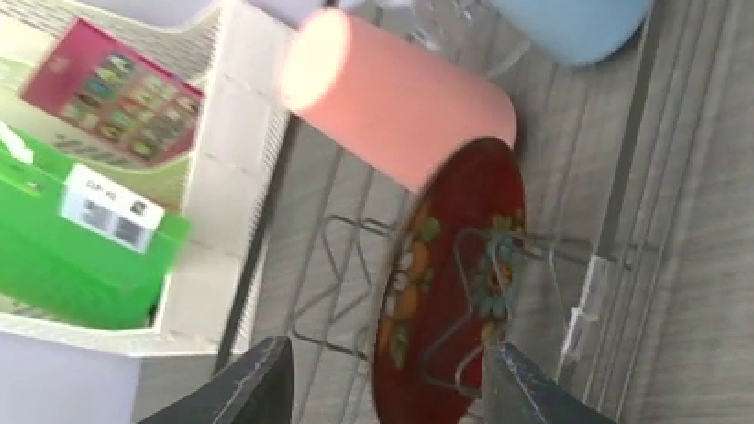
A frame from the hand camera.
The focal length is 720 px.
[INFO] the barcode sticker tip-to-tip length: 0.07 meters.
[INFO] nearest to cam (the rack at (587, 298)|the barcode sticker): The rack.
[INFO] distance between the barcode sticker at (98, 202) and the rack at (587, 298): 0.41 meters.
